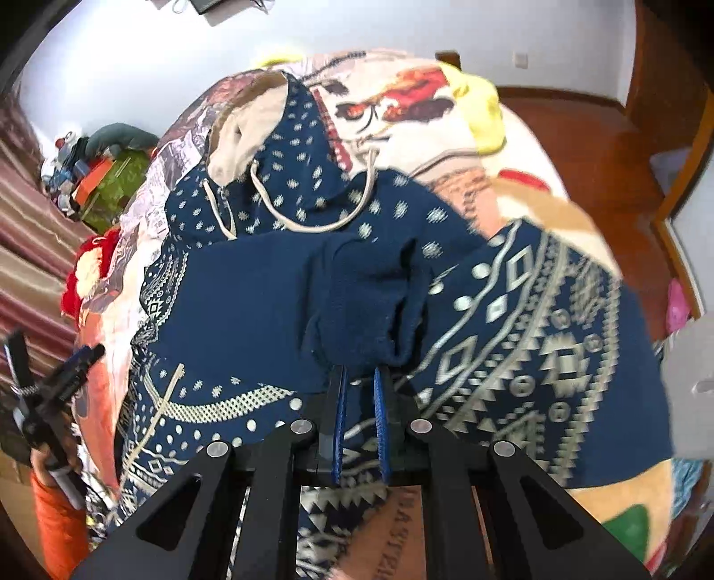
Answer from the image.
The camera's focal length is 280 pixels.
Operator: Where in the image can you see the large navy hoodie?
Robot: column 250, row 294
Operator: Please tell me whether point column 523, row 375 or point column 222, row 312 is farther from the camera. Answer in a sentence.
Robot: When point column 523, row 375 and point column 222, row 312 are compared by camera distance, the farther is point column 222, row 312.
